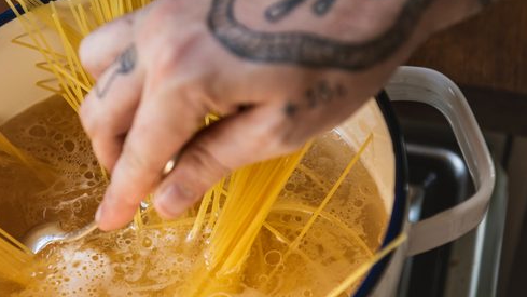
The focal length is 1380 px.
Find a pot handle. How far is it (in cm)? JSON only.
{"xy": [469, 146], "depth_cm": 67.5}
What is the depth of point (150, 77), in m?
0.589
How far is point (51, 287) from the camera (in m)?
0.701
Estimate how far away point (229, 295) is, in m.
0.690
